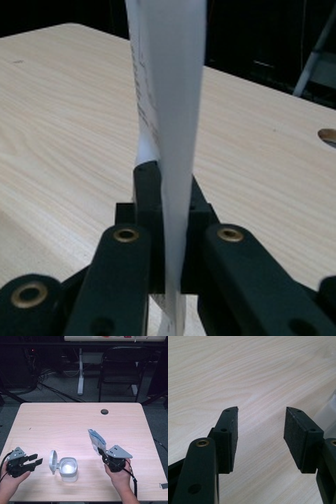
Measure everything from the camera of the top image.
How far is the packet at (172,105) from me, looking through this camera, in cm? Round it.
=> Roughly 6 centimetres
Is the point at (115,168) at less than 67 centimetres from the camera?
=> Yes
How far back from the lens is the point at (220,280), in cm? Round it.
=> Roughly 6 centimetres
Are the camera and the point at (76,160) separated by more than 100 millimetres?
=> Yes
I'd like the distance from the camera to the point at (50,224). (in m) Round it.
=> Roughly 0.23 metres
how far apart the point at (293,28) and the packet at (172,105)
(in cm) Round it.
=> Roughly 182 centimetres
